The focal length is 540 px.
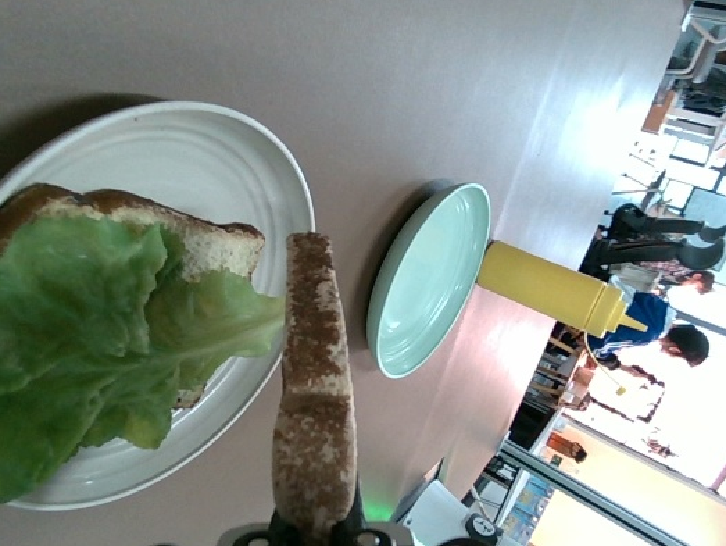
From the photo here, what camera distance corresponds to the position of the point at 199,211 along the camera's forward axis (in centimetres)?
27.1

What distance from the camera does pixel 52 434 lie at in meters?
0.192

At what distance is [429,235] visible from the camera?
50.5 cm

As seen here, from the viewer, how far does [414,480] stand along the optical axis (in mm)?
855

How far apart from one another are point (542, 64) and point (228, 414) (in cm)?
49.0

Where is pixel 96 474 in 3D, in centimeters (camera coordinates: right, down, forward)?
(-13.2, 10.0, 25.9)

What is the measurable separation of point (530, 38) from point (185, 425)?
47.2 cm

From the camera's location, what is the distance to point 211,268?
0.888ft

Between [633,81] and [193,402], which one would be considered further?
[633,81]

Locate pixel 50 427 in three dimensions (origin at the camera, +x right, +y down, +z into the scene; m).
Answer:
(-0.115, 0.057, 0.193)

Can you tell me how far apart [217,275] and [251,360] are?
10.9 centimetres

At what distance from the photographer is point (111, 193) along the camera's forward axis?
219mm

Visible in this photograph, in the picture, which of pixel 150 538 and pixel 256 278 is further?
pixel 150 538

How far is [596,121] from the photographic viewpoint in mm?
894

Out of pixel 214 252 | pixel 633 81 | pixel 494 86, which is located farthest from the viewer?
pixel 633 81

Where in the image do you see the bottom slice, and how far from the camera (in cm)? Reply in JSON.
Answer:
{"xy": [210, 246], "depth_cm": 26.5}

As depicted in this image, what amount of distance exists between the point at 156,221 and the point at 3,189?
0.063 metres

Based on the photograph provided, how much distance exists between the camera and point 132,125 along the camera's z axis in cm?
21.1
